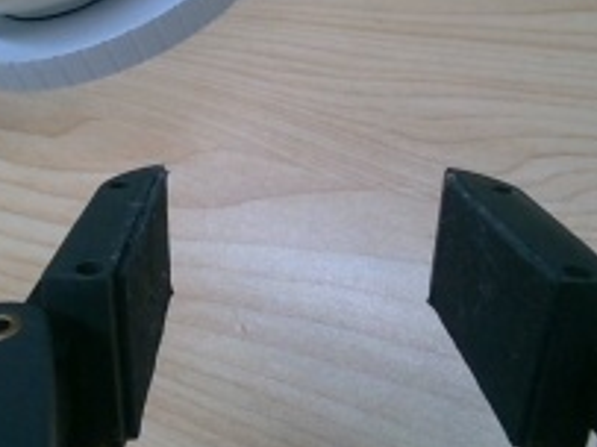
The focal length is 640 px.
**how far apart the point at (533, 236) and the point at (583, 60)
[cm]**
It comes to 14.1 cm.

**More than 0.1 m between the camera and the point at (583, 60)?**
Yes.

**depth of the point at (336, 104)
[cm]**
Around 21.2 cm.

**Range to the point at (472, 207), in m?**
Close to 0.095 m.

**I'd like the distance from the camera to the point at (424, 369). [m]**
The depth is 0.157 m.

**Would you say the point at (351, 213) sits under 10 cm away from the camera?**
No.

